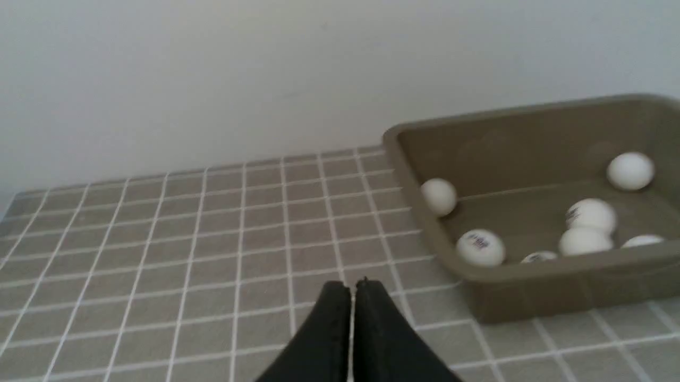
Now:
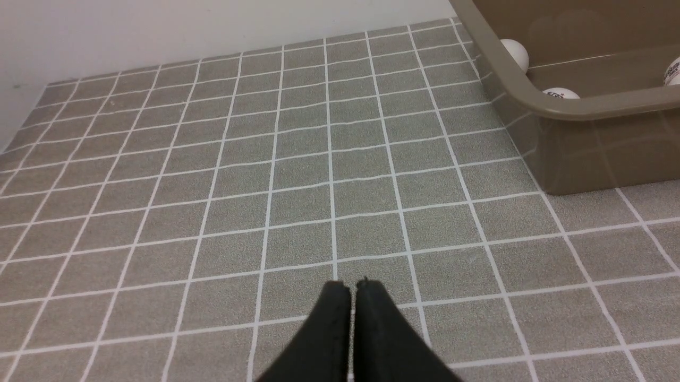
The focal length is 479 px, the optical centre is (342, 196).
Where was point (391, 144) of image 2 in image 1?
[344, 268]
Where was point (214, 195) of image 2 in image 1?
[184, 317]
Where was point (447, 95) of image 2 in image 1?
[391, 220]
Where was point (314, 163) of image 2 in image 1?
[275, 286]
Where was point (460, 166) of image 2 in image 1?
[405, 292]
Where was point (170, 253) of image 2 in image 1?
[142, 381]
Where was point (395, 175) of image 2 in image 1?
hidden
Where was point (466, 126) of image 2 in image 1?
[408, 252]
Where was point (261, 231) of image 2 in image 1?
[228, 357]
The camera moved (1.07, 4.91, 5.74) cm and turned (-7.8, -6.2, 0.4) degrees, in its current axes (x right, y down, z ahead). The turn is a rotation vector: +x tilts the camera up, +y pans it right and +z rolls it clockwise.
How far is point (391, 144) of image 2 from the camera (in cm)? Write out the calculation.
Match in image 1: (344, 268)
Lens distortion: small
With the camera's turn undone = (344, 268) rotated by (7.8, 6.2, -0.4) degrees = (396, 202)
Disparity in y = 202 - 144 = 58 px
Pixels from centre = 202 - 196 = 6 px
Depth = (focal length * move down - pixels from centre * move ahead) / disparity = (479 * 4.91 - 6 * 5.74) / 58 = (2351.89 - 34.44) / 58 = 2317.45 / 58 = 40.0 cm
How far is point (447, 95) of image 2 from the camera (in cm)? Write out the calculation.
Match in image 1: (391, 220)
Lens distortion: small
With the camera's turn undone = (391, 220) rotated by (7.8, 6.2, -0.4) degrees = (444, 154)
Disparity in y = 154 - 95 = 59 px
Pixels from centre = 154 - 196 = -42 px
Depth = (focal length * move down - pixels from centre * move ahead) / disparity = (479 * 4.91 - (-42) * 5.74) / 59 = (2351.89 - (-241.08)) / 59 = 2592.97 / 59 = 43.9 cm
